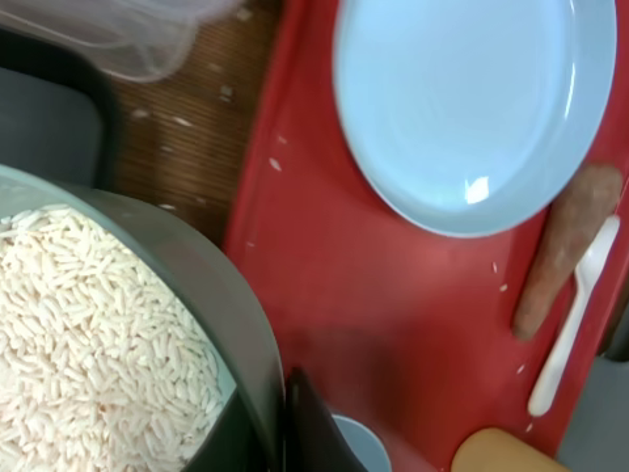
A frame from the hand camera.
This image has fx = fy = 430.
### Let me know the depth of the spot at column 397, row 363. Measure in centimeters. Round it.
28

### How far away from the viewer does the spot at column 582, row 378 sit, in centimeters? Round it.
34

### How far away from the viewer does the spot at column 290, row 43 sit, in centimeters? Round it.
20

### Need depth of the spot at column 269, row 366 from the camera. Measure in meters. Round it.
0.09

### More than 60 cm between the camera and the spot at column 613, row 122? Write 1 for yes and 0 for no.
0

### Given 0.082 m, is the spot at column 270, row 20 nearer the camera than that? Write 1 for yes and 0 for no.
0

